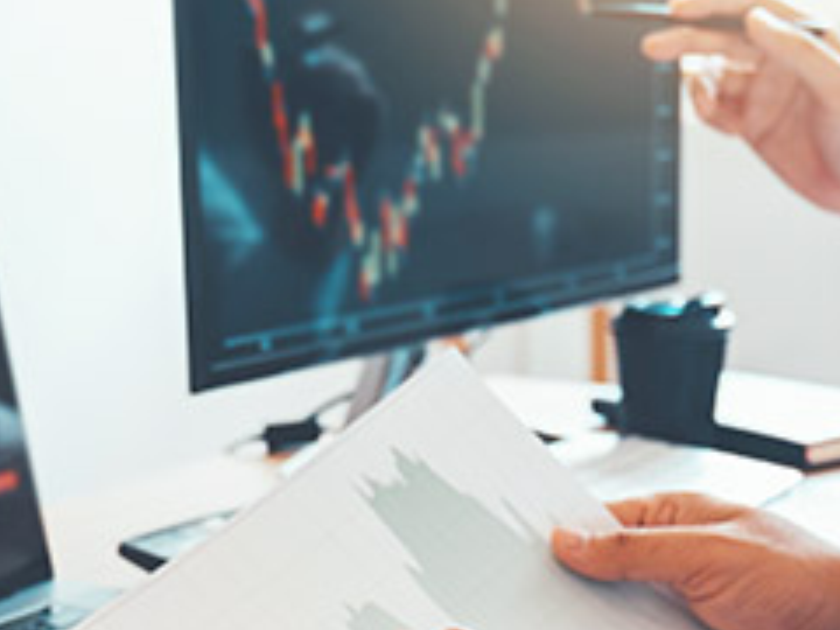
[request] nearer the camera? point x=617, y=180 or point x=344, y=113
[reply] Point x=344, y=113.
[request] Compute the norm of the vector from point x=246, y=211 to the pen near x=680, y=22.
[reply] 1.1 feet.
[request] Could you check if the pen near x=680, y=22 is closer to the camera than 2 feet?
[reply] Nope.
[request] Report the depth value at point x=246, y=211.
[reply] 3.7 feet.
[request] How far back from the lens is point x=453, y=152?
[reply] 4.0 feet.
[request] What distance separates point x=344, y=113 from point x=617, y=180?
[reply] 0.8 feet.
